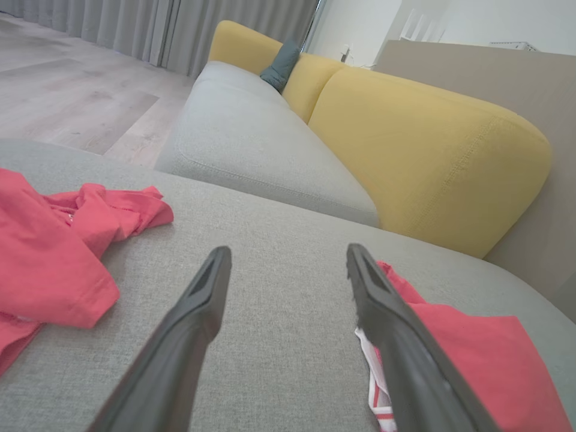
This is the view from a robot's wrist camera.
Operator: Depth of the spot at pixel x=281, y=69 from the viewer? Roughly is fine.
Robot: 92 in
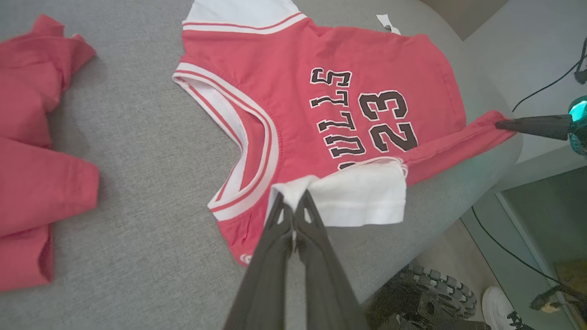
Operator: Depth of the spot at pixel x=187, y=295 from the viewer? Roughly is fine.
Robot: 7 in
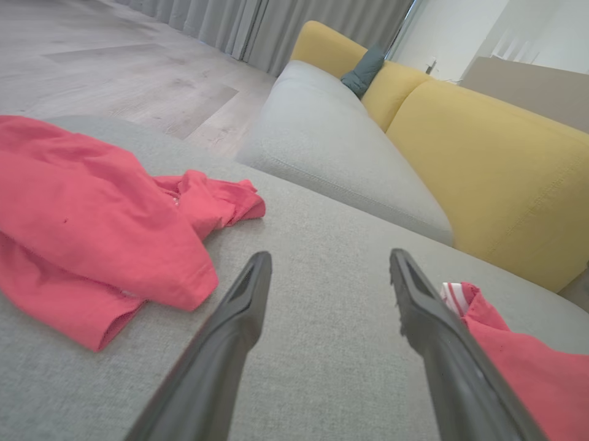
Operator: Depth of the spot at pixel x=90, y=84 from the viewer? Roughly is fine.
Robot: 54 in
